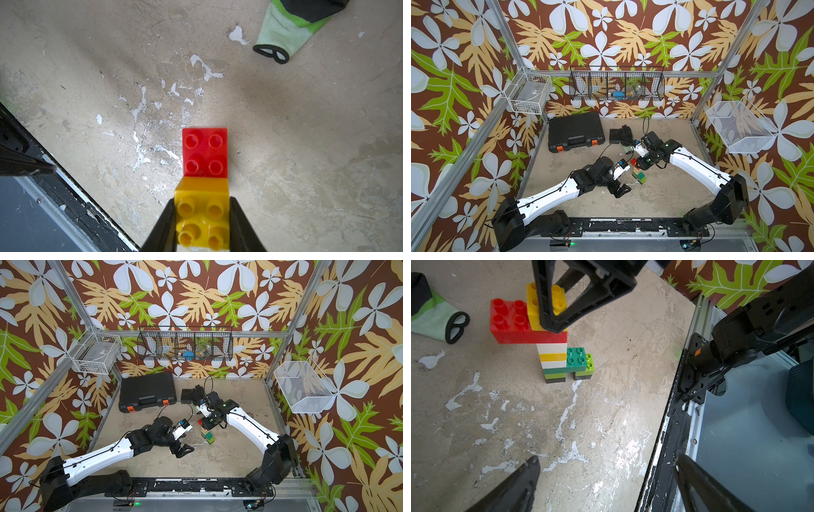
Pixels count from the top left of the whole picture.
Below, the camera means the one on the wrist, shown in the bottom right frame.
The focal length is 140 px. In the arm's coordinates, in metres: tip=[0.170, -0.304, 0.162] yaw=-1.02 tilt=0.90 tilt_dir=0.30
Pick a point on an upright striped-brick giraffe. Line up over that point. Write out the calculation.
Upright striped-brick giraffe: pixel (552, 355)
Going straight down, the gripper lands at: (582, 453)
Offset right in the picture ≈ -0.056 m
Offset up in the picture ≈ 0.105 m
Picture right, in the arm's axes = (cos(yaw), sin(yaw)) = (cos(-1.02), sin(-1.02)) = (0.523, -0.852)
Picture up, in the arm's axes = (-sin(yaw), cos(yaw)) = (0.852, 0.523)
Move = offset right * picture right + offset up * picture up = -0.056 * (0.523, -0.852) + 0.105 * (0.852, 0.523) = (0.060, 0.103) m
New position = tip + move = (0.170, -0.304) + (0.060, 0.103) = (0.230, -0.201) m
Distance to move = sqrt(0.060^2 + 0.103^2) = 0.119 m
Already lined up (within 0.02 m)? 0.119 >= 0.02, so no
